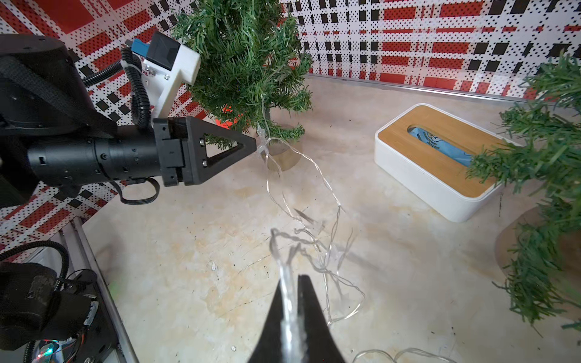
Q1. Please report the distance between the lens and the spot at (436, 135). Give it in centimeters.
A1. about 33.7 centimeters

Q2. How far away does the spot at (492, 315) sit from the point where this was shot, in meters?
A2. about 0.241 meters

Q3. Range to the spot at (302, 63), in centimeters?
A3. about 30.9 centimeters

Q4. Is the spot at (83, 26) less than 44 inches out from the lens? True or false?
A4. true

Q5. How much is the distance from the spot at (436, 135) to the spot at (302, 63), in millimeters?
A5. about 245 millimeters

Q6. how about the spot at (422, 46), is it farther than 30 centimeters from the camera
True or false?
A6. true

